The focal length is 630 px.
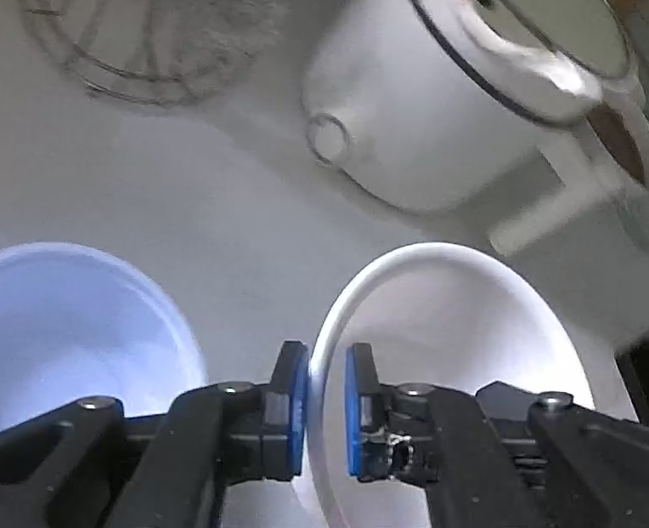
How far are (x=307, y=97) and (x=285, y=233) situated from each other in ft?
0.363

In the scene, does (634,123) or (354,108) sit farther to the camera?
(634,123)

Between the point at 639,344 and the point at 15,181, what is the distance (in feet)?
1.765

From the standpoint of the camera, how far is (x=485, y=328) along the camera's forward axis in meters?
0.206

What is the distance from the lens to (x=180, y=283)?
34.7cm

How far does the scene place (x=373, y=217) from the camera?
448mm

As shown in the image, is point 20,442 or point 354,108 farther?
point 354,108

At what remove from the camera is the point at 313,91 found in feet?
1.444

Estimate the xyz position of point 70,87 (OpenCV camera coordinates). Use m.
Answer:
(-0.155, -0.105, 0.357)

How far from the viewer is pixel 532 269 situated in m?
0.524

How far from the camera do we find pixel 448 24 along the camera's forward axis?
33.7 centimetres

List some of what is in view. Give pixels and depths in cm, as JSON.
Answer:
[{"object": "pale blue bowl", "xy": [52, 332], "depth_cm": 29.0}, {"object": "white electric pot", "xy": [468, 101], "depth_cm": 36.1}, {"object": "plain white bowl", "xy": [443, 323], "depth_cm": 20.4}]

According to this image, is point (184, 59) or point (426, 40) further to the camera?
point (184, 59)

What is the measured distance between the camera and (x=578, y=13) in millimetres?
337

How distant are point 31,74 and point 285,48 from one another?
204mm

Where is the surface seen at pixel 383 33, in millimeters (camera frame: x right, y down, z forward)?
(36, -140, 371)

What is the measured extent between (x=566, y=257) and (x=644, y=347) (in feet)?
0.405

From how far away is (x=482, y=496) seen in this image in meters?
0.073
